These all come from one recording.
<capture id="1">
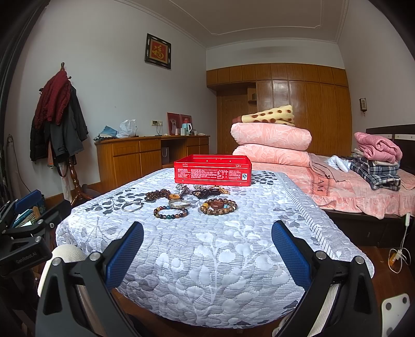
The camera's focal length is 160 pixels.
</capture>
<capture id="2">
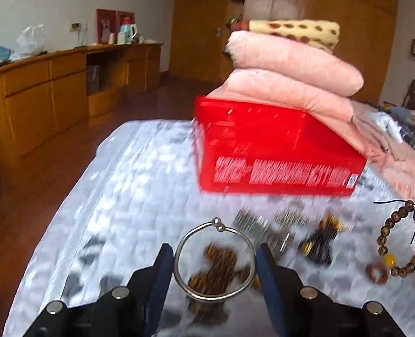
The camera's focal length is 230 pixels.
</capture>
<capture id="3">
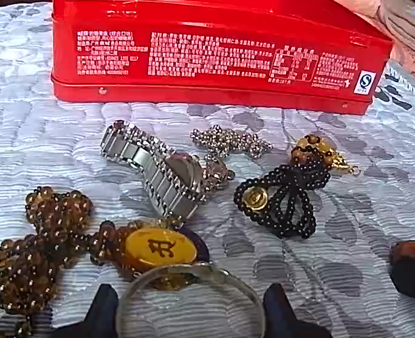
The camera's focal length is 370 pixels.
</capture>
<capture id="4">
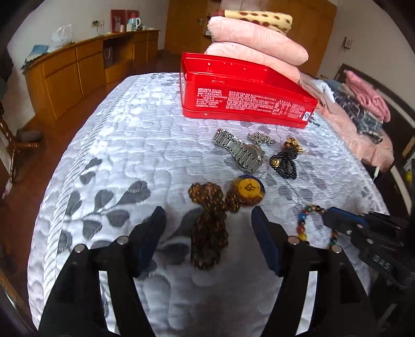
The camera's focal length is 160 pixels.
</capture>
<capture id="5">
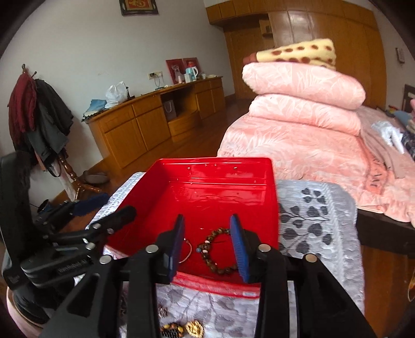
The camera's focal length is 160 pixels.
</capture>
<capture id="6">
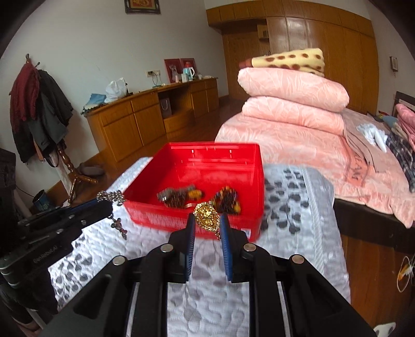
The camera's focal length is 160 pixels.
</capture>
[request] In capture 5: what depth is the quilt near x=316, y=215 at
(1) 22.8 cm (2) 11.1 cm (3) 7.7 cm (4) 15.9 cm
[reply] 1
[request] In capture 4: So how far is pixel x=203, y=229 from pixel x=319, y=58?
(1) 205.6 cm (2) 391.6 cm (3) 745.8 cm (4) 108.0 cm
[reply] 2
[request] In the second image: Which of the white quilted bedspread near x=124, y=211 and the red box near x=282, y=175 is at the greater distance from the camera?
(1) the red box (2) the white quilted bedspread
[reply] 1
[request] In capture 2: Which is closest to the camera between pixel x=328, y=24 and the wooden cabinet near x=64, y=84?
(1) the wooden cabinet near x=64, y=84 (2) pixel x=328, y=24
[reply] 2
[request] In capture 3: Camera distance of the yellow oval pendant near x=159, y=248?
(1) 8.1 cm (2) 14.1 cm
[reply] 2
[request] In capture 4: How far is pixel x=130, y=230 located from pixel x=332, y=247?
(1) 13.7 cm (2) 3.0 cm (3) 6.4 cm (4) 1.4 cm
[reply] 1
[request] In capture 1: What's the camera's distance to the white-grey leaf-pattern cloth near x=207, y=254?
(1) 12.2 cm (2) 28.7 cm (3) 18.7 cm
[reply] 3
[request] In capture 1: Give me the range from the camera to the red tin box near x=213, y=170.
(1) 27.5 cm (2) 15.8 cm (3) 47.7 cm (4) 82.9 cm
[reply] 3
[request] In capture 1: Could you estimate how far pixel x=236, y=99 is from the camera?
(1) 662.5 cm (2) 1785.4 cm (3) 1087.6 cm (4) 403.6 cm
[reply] 4
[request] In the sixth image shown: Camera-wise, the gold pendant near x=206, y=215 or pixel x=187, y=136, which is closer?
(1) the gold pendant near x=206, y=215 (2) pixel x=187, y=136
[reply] 1
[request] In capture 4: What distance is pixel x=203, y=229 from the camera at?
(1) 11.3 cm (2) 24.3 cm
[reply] 1
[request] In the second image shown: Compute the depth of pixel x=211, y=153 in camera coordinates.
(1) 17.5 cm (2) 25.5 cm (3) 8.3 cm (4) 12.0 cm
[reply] 2
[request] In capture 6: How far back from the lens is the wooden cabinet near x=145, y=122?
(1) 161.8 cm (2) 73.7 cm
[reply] 1
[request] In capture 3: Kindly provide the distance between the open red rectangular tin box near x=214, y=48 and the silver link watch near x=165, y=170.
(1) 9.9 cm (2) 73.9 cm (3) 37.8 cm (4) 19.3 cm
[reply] 1
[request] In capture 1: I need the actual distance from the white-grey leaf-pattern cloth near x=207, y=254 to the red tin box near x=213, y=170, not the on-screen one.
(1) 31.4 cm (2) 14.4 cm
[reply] 1
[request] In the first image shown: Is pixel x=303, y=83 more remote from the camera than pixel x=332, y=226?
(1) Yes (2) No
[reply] 1
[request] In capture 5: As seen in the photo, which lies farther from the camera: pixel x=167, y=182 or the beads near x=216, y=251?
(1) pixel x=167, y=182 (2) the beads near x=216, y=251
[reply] 1
